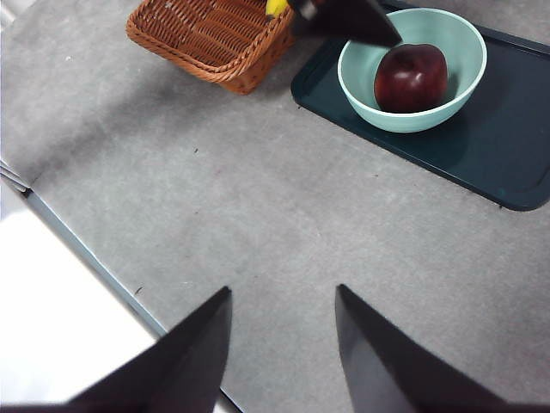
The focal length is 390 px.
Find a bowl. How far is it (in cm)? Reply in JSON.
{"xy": [463, 51], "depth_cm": 34.0}
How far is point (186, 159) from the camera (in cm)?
42.4
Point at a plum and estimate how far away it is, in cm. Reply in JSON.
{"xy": [411, 77], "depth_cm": 32.2}
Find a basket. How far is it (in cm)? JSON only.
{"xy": [206, 33], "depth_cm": 49.4}
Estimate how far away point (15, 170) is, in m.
0.490
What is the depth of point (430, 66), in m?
0.319
